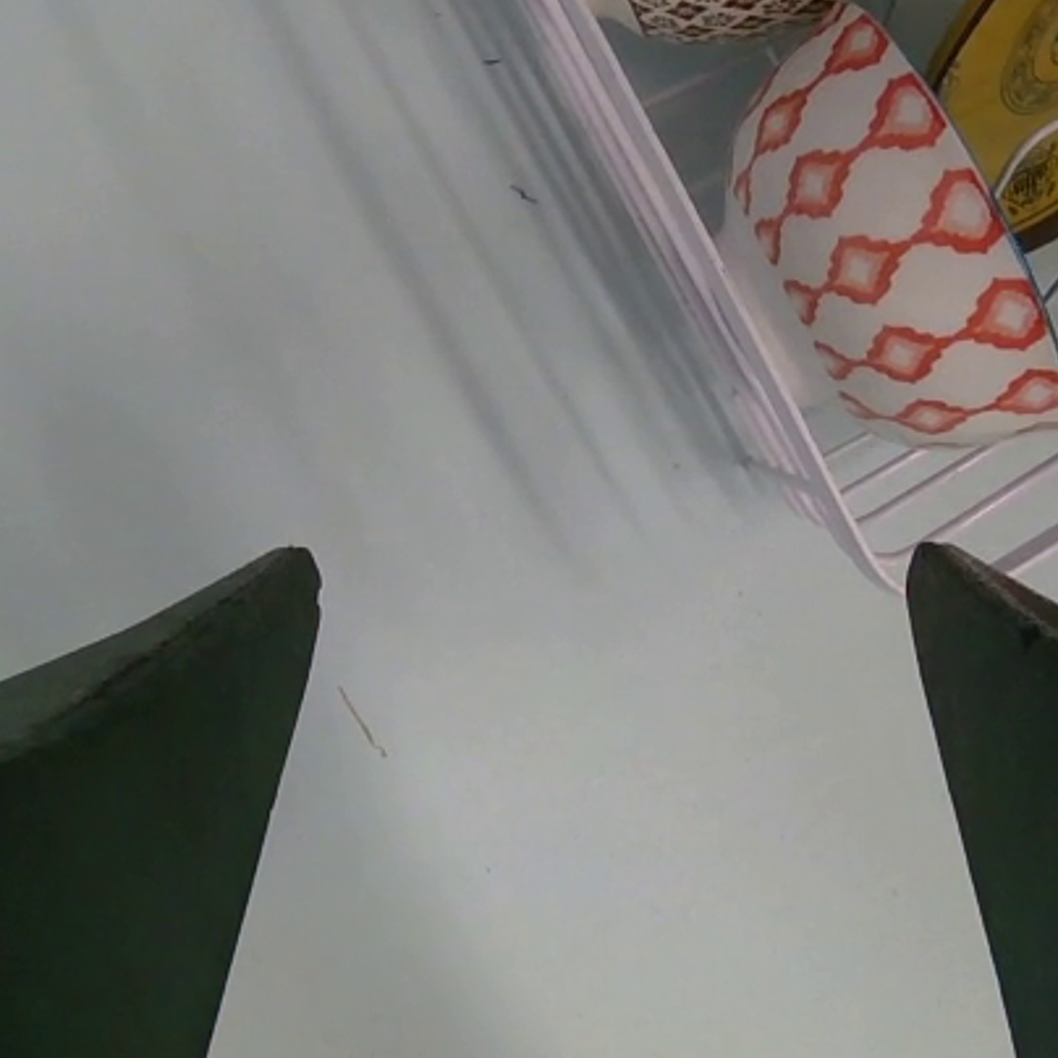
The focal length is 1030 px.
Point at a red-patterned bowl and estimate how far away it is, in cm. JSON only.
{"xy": [870, 247], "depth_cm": 21.4}
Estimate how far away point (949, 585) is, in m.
0.13
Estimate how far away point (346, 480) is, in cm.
31.2
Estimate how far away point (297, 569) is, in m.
0.14
